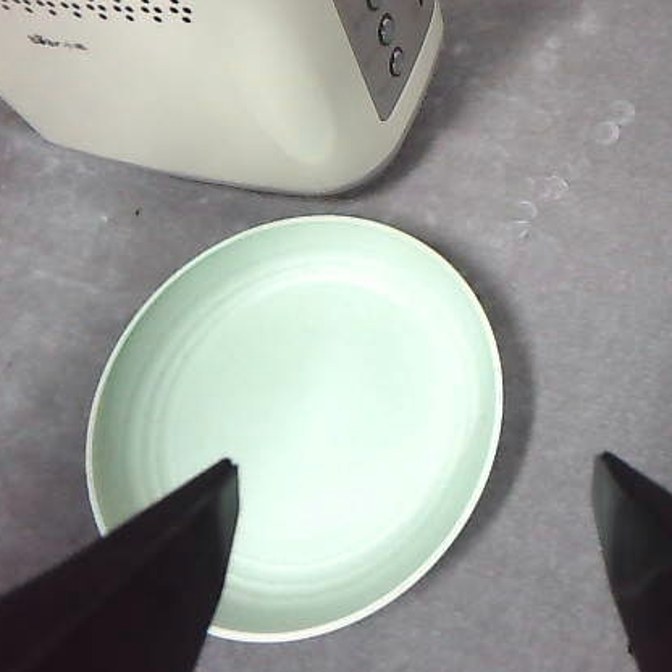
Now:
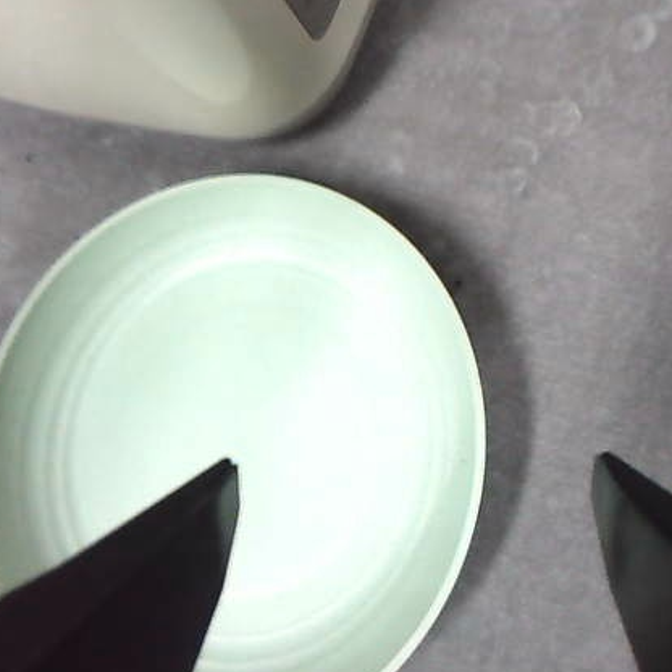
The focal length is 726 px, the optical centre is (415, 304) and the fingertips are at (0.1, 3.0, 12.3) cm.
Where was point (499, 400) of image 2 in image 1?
[509, 381]
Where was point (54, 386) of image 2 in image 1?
[154, 377]
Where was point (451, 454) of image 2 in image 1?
[474, 416]
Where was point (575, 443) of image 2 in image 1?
[568, 411]
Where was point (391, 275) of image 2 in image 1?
[432, 289]
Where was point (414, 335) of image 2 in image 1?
[447, 333]
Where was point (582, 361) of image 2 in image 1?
[571, 352]
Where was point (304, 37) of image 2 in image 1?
[375, 118]
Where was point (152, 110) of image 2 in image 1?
[250, 170]
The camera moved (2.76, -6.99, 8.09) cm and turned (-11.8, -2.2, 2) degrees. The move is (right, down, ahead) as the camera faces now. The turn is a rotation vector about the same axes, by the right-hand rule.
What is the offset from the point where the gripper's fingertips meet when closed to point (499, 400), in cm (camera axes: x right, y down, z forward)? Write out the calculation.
Match in image 1: (509, 381)
Lens distortion: small
With the camera's turn undone = (509, 381) rotated by (11.8, 2.2, -2) degrees = (538, 227)
Shift in y = 227 - 400 = -173 px
Pixels from centre = 227 - 304 = -77 px
Depth = (focal length × move down - pixels from centre × move ahead) / shift = (726 × (-6.99) - (-77) × 8.09) / (-173) = (-5074.74 - (-622.93)) / (-173) = -4451.81 / (-173) = 25.7 cm
Right of the camera = (x - centre x) × depth / focal length = (499 - 415) × 25.7 / 726 = 3.0 cm
Down from the camera = (y - centre y) × depth / focal length = (400 - 304) × 25.7 / 726 = 3.4 cm
Offset = (right, down, depth) - fingertips = (3.0, 3.4, 25.7) - (0.1, 3.0, 12.3) = (2.9, 0.4, 13.4) cm
Is that point where the fingertips would close? no
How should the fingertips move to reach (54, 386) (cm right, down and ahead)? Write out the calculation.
Match in image 1: (154, 377)
Lens distortion: small
With the camera's turn undone = (154, 377) rotated by (11.8, 2.2, -2) degrees = (185, 235)
Shift in y = 235 - 386 = -151 px
Pixels from centre = 235 - 304 = -69 px
Depth = (focal length × move down - pixels from centre × move ahead) / shift = (726 × (-6.99) - (-69) × 8.09) / (-151) = (-5074.74 - (-558.21)) / (-151) = -4516.53 / (-151) = 29.9 cm
Right of the camera ≈ -14.7 cm
Down from the camera ≈ 3.4 cm
Offset = (right, down, depth) - fingertips = (-14.7, 3.4, 29.9) - (0.1, 3.0, 12.3) = (-14.8, 0.4, 17.6) cm
Is that point where the fingertips would close? no
